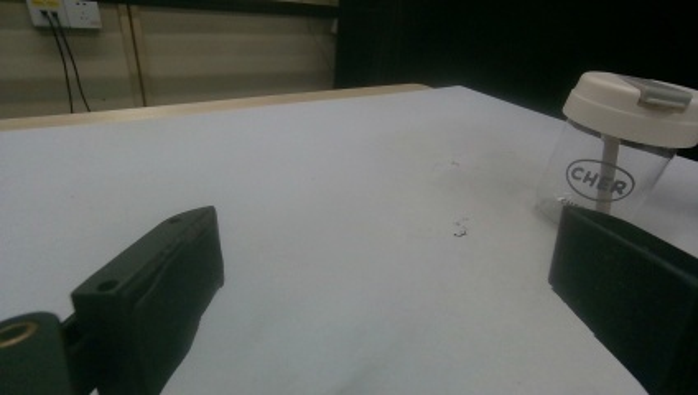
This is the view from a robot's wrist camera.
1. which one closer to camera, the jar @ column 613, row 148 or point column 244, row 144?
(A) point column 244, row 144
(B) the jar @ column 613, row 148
B
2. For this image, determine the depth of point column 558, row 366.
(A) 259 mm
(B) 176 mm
B
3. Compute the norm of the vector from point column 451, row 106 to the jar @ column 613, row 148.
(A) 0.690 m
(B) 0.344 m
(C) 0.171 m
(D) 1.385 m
B
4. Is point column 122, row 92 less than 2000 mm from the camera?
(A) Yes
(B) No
A
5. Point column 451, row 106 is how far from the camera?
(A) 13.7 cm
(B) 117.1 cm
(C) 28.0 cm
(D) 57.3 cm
D
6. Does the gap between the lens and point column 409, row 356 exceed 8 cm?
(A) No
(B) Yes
B
